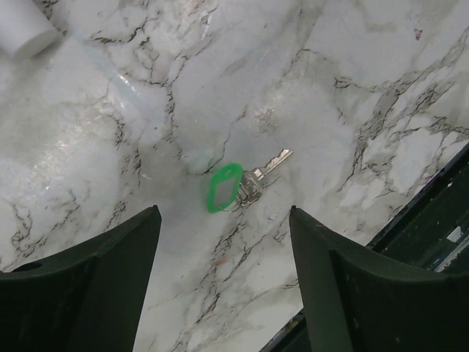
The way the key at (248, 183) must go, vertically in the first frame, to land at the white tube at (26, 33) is up.
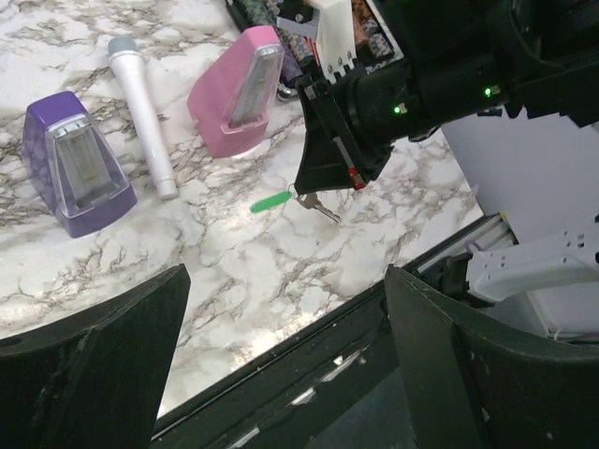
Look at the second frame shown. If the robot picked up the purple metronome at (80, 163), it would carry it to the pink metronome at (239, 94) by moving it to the right in the frame.
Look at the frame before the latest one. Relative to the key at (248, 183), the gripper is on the left.
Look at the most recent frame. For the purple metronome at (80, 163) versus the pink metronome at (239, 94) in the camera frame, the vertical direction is down.
